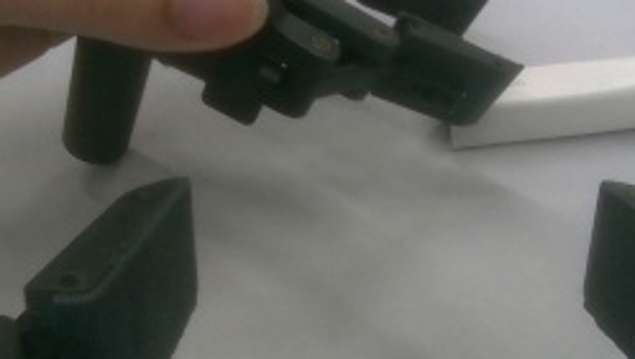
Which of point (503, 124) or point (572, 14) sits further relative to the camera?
point (572, 14)

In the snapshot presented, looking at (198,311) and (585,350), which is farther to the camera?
(198,311)

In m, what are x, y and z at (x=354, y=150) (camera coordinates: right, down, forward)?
(0.014, -0.011, 0.202)

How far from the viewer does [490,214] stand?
6.90 inches

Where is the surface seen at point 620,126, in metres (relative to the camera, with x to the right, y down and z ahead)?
(0.103, -0.018, 0.183)

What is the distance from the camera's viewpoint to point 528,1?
0.816ft

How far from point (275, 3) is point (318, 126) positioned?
88mm

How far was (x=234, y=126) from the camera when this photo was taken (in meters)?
0.220

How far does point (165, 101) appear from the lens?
0.782 ft

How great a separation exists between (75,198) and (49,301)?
153 millimetres

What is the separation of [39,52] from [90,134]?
0.135 ft

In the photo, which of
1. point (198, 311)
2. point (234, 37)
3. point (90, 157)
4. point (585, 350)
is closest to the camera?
point (234, 37)

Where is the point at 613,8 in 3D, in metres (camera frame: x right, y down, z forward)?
(0.129, -0.074, 0.236)

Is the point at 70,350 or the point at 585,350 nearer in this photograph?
the point at 70,350

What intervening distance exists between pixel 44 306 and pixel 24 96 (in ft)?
0.723

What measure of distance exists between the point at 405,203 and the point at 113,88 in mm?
102

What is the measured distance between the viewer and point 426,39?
14.3cm

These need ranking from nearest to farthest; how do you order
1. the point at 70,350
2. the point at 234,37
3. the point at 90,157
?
1. the point at 70,350
2. the point at 234,37
3. the point at 90,157

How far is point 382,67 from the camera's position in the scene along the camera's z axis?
0.144 metres

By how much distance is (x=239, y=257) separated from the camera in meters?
0.178

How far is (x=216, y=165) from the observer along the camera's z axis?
208mm

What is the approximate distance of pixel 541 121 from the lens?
0.598 feet

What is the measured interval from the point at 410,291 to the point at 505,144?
0.220 ft
